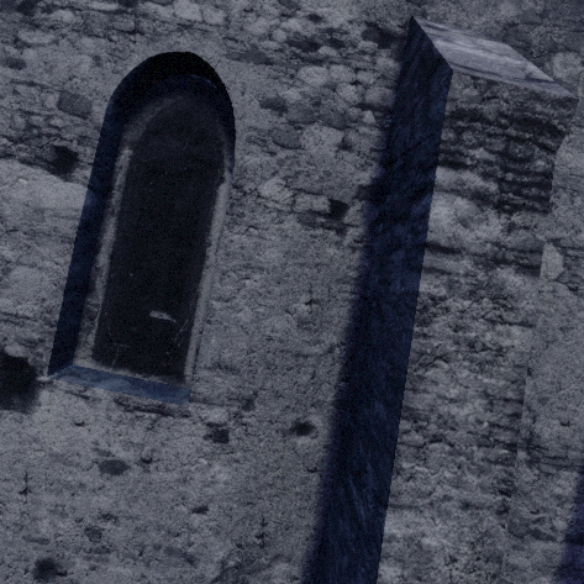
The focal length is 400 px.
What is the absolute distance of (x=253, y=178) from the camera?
9.87ft

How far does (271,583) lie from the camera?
10.6ft

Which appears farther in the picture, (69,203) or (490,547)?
(69,203)

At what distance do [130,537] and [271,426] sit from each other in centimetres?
131

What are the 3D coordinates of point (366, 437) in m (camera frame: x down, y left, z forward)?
(0.88, -0.45, 2.55)

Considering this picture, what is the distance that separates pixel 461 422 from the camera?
2.08m

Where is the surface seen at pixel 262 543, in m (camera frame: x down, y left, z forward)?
(1.87, 0.23, 3.20)

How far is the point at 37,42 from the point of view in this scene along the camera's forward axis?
283cm

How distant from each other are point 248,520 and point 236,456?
49 cm

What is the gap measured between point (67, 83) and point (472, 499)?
380 centimetres

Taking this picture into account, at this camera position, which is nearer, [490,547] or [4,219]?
[490,547]

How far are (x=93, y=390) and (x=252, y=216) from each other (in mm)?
1776

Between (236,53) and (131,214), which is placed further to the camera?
(131,214)

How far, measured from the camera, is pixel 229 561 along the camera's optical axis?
3.19 m

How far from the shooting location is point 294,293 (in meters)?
3.09

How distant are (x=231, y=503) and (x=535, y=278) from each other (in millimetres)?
2623

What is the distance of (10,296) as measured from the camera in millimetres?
2952

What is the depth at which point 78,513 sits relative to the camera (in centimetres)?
309

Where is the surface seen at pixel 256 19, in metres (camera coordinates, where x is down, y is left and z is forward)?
(-2.18, 0.29, 2.93)

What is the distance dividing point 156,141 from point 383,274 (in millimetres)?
2244

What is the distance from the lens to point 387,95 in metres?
3.03
